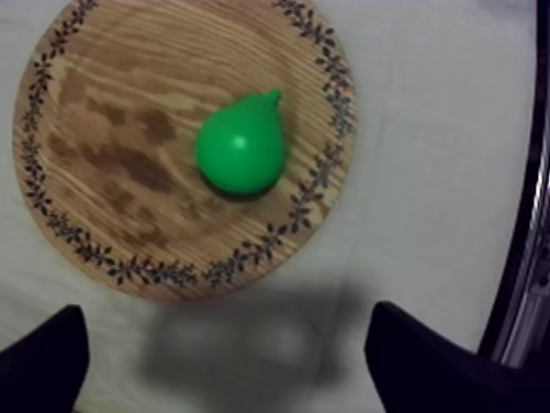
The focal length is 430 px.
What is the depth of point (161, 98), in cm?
37.5
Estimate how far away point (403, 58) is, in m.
0.333
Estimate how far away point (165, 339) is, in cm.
38.5
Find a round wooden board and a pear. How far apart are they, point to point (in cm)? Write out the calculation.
Round wooden board: at (144, 64), depth ≈ 37.8 cm
Pear: at (240, 144), depth ≈ 30.1 cm
Gap across the image ≈ 12.4 cm
Depth gap = 37.8 - 30.1 = 7.7 cm
Straight-line distance = sqrt(gap across the image^2 + depth gap^2) = sqrt(12.4^2 + 7.7^2) = 14.6 cm
